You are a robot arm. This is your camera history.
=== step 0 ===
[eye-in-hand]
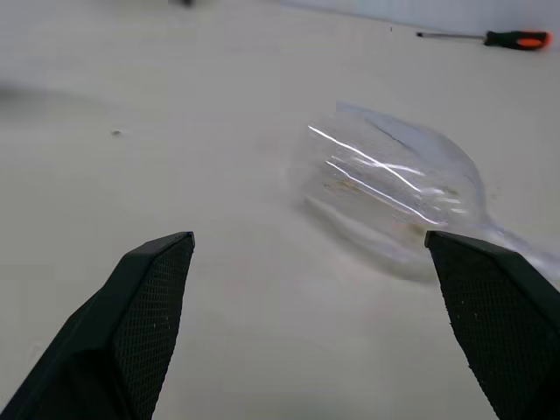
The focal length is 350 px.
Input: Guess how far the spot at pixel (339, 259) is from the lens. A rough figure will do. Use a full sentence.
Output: The spot at pixel (339, 259) has a depth from the camera of 19cm.
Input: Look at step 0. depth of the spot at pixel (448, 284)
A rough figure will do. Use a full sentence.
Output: The camera sees the spot at pixel (448, 284) at a depth of 9cm.
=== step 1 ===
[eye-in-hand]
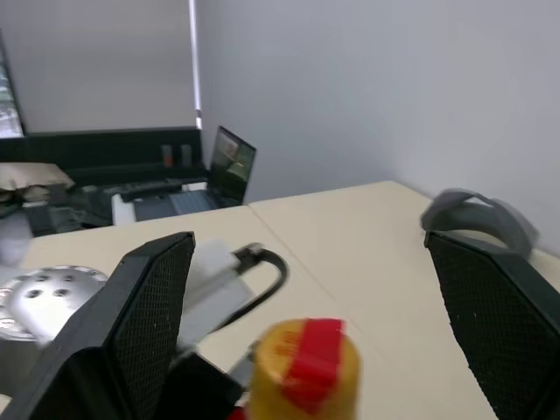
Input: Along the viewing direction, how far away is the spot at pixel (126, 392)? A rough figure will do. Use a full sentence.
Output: The distance between the lens and the spot at pixel (126, 392) is 6cm.
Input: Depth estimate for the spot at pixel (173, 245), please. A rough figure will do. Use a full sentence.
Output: The range from the camera to the spot at pixel (173, 245) is 9cm.
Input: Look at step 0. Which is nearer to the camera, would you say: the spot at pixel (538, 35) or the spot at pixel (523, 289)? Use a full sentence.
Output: Between the spot at pixel (538, 35) and the spot at pixel (523, 289), the one more in the foreground is the spot at pixel (523, 289).
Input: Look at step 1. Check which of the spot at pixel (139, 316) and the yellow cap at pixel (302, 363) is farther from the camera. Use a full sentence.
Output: Of the pair the spot at pixel (139, 316) and the yellow cap at pixel (302, 363), the one farther out is the yellow cap at pixel (302, 363).
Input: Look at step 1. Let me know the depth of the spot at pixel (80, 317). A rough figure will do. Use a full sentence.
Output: The distance from the camera to the spot at pixel (80, 317) is 6cm.
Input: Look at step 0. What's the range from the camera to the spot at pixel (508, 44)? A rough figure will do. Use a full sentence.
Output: From where the picture was taken, the spot at pixel (508, 44) is about 50cm away.
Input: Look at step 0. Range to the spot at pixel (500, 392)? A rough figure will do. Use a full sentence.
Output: Along the camera's viewing axis, the spot at pixel (500, 392) is 7cm out.
